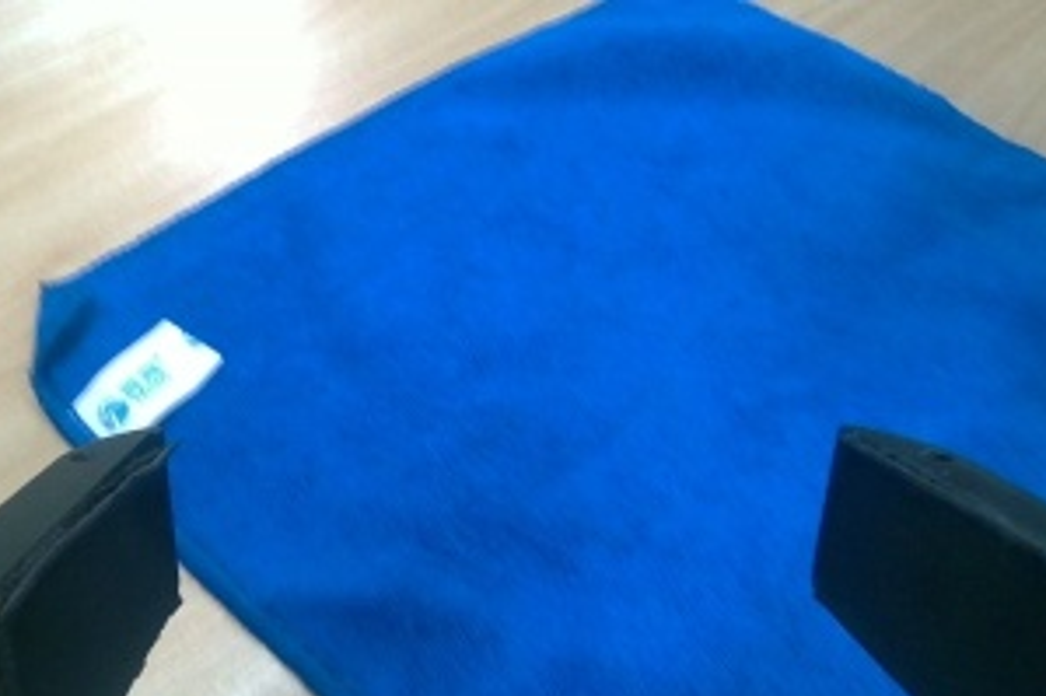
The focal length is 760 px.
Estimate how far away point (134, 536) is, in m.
0.09
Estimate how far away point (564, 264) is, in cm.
22.1
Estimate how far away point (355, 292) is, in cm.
21.0
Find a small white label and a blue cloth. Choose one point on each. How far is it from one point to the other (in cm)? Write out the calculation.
Small white label: at (162, 368), depth ≈ 19.2 cm
Blue cloth: at (666, 250), depth ≈ 22.7 cm
Gap across the image ≈ 14.4 cm
Depth gap = 22.7 - 19.2 = 3.5 cm
Total distance = sqrt(gap across the image^2 + depth gap^2) = sqrt(14.4^2 + 3.5^2) = 14.8 cm
